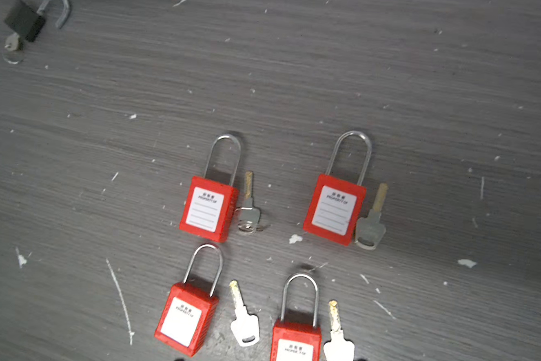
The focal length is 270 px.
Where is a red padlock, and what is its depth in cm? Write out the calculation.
Pixel: (339, 197)
Opposite edges: (325, 238), (360, 131)
Apparent span = sqrt((360 - 325)**2 + (238 - 131)**2) = 113 px
Real span ~ 9.3 cm
Distance = focal length * real span / apparent span = 270 * 9.3 / 113 = 22.2 cm
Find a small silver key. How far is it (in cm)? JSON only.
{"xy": [369, 232], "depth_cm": 22.8}
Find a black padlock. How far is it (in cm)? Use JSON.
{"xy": [23, 20], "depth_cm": 28.3}
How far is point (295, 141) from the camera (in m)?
0.244
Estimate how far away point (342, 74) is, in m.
0.241
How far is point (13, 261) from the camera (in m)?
0.283
